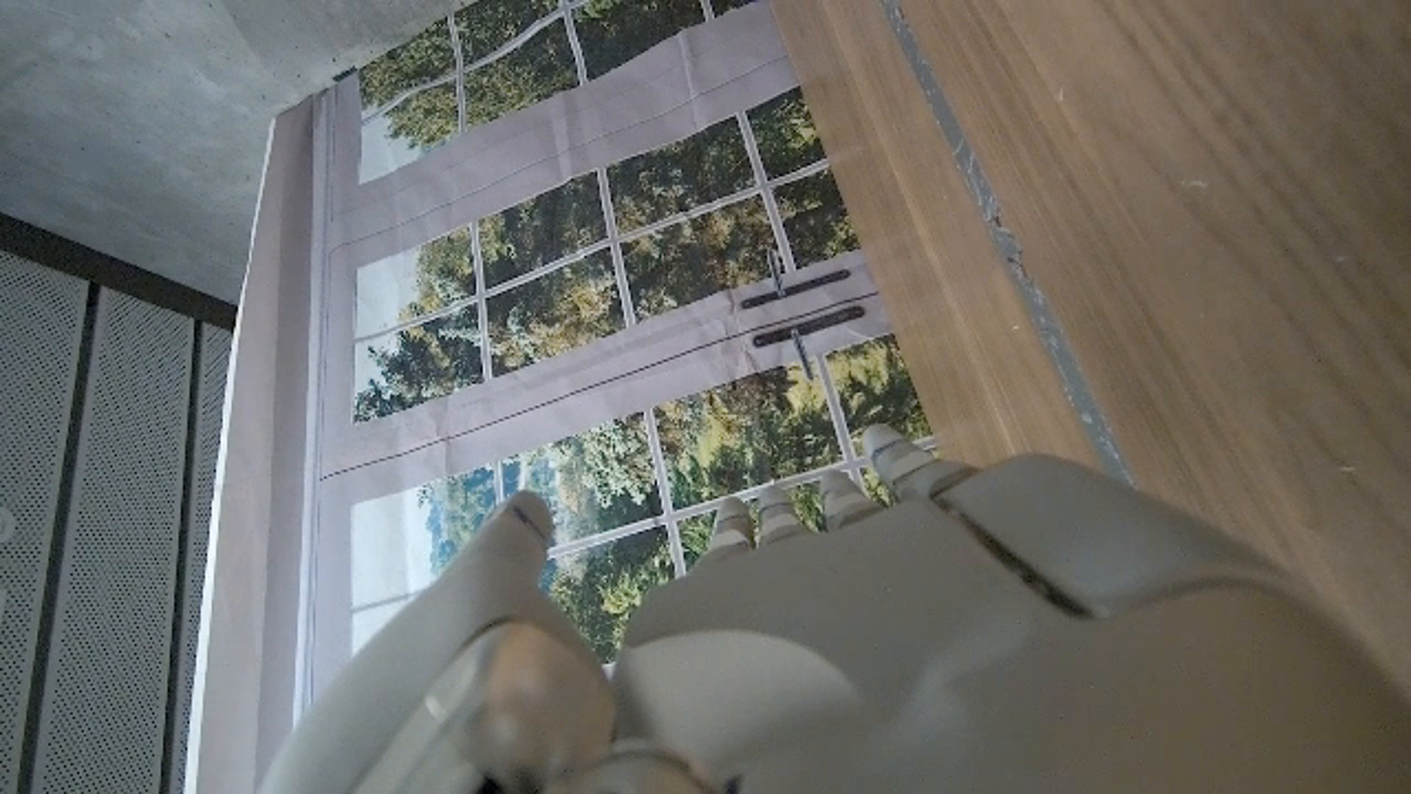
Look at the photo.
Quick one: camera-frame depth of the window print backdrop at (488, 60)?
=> 80.5 centimetres
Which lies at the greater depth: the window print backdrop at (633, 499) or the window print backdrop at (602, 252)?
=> the window print backdrop at (602, 252)
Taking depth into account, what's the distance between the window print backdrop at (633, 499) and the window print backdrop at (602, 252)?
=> 30.3 centimetres
